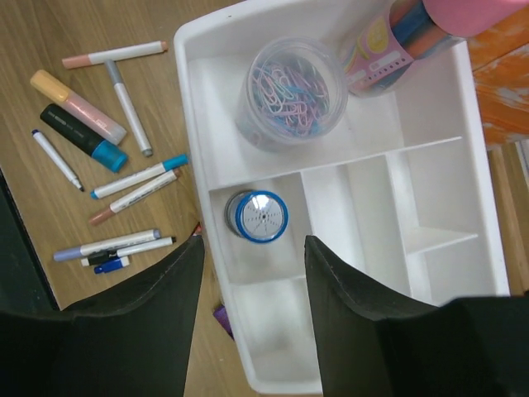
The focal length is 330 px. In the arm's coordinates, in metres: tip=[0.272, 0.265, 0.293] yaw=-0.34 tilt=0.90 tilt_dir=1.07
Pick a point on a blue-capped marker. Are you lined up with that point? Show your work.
Blue-capped marker: at (116, 264)
Spot straight below the gripper: (248, 239)
Gap right in the image ≈ -0.125 m
Gap up in the image ≈ -0.054 m
Image right, in the arm's axes = (cos(yaw), sin(yaw)) = (cos(-0.34), sin(-0.34)) = (0.943, -0.333)
Image up, in the arm's axes = (-sin(yaw), cos(yaw)) = (0.333, 0.943)
Move = gap right * image right + gap up * image up = -0.125 * (0.943, -0.333) + (-0.054) * (0.333, 0.943) = (-0.136, -0.009) m
New position = tip + move = (0.272, 0.265) + (-0.136, -0.009) = (0.136, 0.256) m
Length of the move = sqrt((-0.136)^2 + (-0.009)^2) = 0.136 m
Lined up (within 0.02 m)? 0.136 >= 0.02, so no
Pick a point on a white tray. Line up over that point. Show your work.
White tray: at (392, 189)
Spot straight below the gripper: (248, 239)
Gap right in the image ≈ 0.087 m
Gap up in the image ≈ 0.026 m
Image right, in the arm's axes = (cos(yaw), sin(yaw)) = (cos(-0.34), sin(-0.34)) = (0.943, -0.333)
Image up, in the arm's axes = (-sin(yaw), cos(yaw)) = (0.333, 0.943)
Move = gap right * image right + gap up * image up = 0.087 * (0.943, -0.333) + 0.026 * (0.333, 0.943) = (0.091, -0.004) m
New position = tip + move = (0.272, 0.265) + (0.091, -0.004) = (0.363, 0.261) m
Length of the move = sqrt(0.091^2 + (-0.004)^2) = 0.091 m
Lined up to begin with (within 0.02 m)? 0.091 >= 0.02, so no
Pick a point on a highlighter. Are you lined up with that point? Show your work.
Highlighter: at (43, 80)
Spot straight below the gripper: (248, 239)
Gap right in the image ≈ -0.203 m
Gap up in the image ≈ 0.162 m
Image right, in the arm's axes = (cos(yaw), sin(yaw)) = (cos(-0.34), sin(-0.34)) = (0.943, -0.333)
Image up, in the arm's axes = (-sin(yaw), cos(yaw)) = (0.333, 0.943)
Move = gap right * image right + gap up * image up = -0.203 * (0.943, -0.333) + 0.162 * (0.333, 0.943) = (-0.137, 0.220) m
New position = tip + move = (0.272, 0.265) + (-0.137, 0.220) = (0.135, 0.485) m
Length of the move = sqrt((-0.137)^2 + 0.220^2) = 0.259 m
Lined up (within 0.02 m)? 0.259 >= 0.02, so no
